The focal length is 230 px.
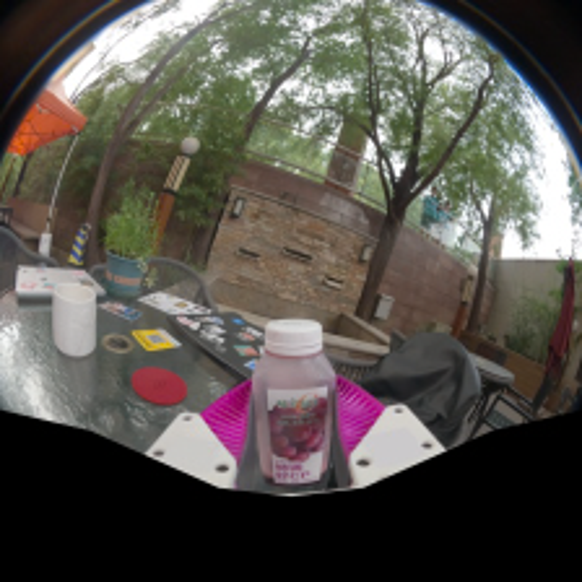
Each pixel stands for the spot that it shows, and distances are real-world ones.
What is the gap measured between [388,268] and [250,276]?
7.126ft

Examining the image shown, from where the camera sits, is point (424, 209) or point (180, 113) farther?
point (424, 209)

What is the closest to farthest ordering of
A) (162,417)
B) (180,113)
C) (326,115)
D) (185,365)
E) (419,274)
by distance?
(162,417) < (185,365) < (180,113) < (326,115) < (419,274)

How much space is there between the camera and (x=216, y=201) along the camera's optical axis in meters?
2.685

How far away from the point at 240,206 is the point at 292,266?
1.123 m

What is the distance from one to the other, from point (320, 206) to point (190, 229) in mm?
1870

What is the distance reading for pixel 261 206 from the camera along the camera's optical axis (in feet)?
9.801

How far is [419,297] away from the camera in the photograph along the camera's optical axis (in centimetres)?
370.6

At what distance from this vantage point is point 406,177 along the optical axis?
2945mm

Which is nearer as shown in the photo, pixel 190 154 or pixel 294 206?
pixel 190 154

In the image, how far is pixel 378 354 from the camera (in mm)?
1792

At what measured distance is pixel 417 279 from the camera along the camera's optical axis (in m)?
3.624

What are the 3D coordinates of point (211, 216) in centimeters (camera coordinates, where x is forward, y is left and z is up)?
(278.1, 107.0, 96.5)

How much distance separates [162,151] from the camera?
7.251 feet

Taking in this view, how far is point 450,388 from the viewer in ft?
1.123

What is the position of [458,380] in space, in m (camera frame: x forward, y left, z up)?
(0.338, -0.339, -0.186)

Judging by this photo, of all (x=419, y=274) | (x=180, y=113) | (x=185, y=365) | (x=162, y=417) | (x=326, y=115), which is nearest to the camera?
(x=162, y=417)

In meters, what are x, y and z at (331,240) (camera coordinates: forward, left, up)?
(3.297, -0.580, 0.733)

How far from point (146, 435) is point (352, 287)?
3514 millimetres

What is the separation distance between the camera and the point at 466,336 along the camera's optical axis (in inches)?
125.66

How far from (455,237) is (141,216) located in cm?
494.6

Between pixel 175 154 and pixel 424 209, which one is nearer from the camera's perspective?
pixel 175 154

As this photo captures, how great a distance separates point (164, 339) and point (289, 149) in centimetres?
332.0
